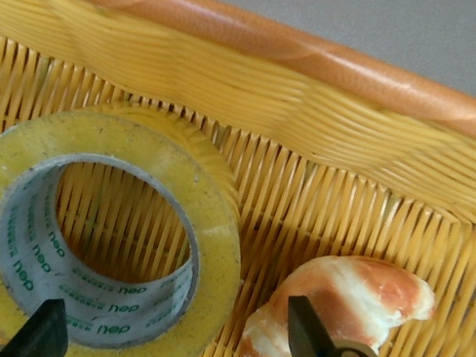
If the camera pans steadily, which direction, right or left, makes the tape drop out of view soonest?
Right

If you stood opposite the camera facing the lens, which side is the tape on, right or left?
Right

